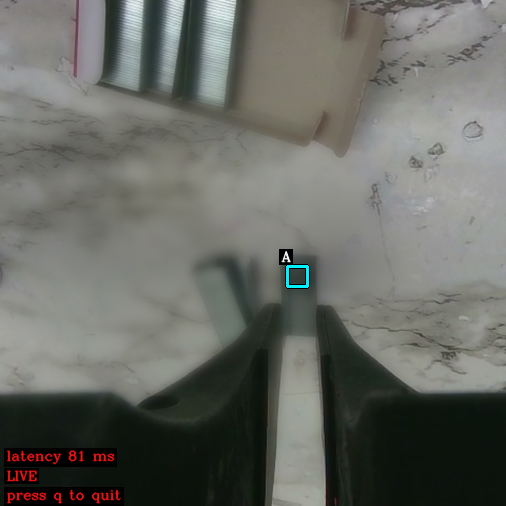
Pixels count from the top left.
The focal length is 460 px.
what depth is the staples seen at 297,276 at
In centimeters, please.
17
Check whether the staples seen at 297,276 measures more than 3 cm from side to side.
No.
